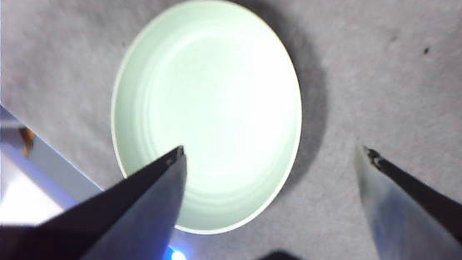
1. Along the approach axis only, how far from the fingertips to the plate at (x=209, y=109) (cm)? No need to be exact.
To be level with the plate at (x=209, y=109), the gripper must still advance 20 cm.
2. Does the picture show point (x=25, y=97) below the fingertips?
No.
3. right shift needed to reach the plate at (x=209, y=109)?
No
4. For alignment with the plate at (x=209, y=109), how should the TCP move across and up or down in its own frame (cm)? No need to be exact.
The in-plane displacement from the gripper axis to the plate at (x=209, y=109) amounts to 6 cm to the left and 8 cm down.
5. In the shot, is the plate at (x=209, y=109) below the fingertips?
No.
